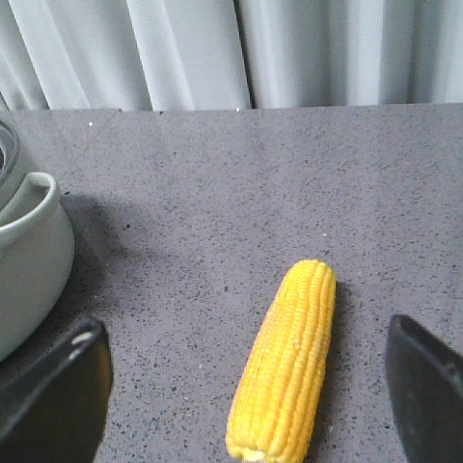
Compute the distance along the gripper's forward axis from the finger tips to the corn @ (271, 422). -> 11 centimeters
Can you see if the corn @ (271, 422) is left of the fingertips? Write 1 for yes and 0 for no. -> 0
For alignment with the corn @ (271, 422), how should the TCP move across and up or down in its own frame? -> right 2 centimeters and down 13 centimeters
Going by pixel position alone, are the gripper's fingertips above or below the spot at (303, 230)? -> below
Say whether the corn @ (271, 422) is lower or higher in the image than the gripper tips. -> lower
